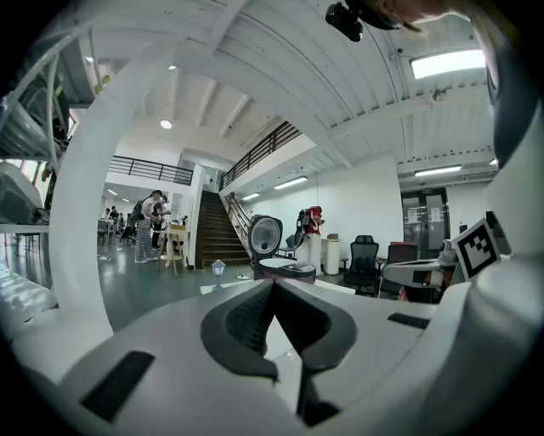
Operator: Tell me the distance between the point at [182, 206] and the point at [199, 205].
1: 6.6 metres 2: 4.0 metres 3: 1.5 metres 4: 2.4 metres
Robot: 4: 2.4 metres
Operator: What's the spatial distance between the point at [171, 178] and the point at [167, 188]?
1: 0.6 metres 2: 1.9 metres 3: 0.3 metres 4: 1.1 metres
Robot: 1: 0.6 metres
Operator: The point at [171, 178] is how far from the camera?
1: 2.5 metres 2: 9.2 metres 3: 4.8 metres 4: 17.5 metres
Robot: 3: 4.8 metres
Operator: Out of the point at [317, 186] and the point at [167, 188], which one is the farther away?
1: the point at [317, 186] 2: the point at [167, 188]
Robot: 2: the point at [167, 188]
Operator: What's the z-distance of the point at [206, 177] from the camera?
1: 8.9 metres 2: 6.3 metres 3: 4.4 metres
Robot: 2: 6.3 metres
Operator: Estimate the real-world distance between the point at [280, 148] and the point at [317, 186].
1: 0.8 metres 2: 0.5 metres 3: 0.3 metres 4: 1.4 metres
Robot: 4: 1.4 metres
